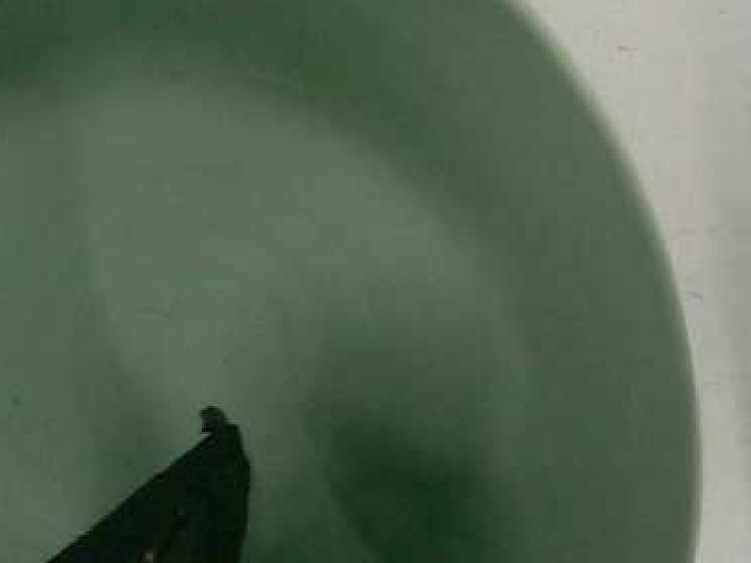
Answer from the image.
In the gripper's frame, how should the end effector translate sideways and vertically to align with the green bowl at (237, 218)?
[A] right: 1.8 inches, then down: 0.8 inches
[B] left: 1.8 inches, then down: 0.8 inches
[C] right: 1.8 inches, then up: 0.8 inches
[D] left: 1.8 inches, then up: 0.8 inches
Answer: [D]
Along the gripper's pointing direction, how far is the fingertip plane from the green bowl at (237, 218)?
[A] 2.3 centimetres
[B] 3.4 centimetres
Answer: [A]
